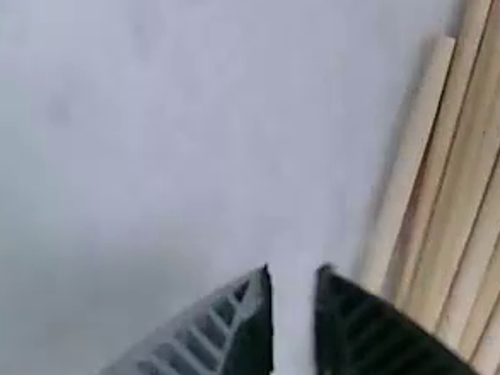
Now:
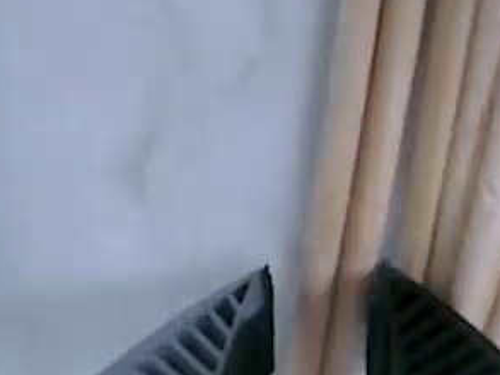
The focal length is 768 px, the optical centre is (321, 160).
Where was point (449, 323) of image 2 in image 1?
on the gripper
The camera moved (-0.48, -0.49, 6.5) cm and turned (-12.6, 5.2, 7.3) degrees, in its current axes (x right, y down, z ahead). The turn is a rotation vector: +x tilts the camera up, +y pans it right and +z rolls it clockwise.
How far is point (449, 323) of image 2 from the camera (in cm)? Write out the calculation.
Match in image 1: it moves with the camera, so can't triangulate
Depth by eye ≈ 11.3 cm
